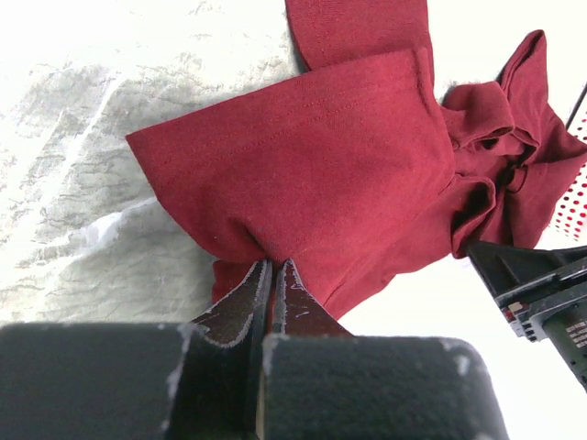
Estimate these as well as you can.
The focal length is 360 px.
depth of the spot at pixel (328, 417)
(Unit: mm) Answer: It's about 29 mm away.
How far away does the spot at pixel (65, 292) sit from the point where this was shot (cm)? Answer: I'd say 16.5 cm.
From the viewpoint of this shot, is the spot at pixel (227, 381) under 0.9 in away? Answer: No
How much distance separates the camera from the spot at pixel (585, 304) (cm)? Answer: Roughly 28.8 cm.
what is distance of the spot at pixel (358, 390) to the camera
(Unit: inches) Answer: That's 1.2 in.
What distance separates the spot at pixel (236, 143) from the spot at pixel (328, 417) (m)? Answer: Just about 0.148 m.
